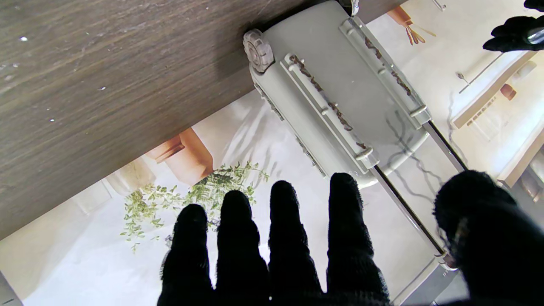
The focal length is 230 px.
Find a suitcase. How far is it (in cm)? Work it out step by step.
Location: (331, 83)
Edges: (320, 173), (419, 98)
Size in the image = √((419 − 320)² + (173 − 98)²) = 124 px
Real size ≈ 17.9 cm
Depth = focal length × real size ÷ size in the image = 230 × 17.9 ÷ 124 = 33.2 cm
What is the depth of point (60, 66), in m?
0.205
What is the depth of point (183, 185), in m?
0.497
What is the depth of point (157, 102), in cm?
35.6
